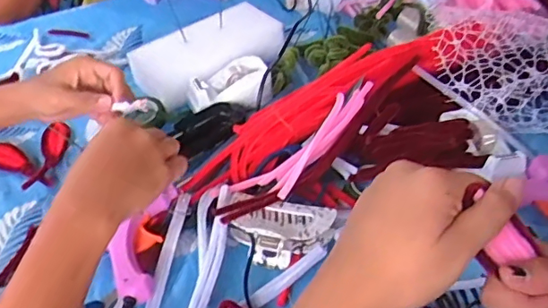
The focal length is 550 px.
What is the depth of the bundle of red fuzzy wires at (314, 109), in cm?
59.1
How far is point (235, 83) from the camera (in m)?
0.66
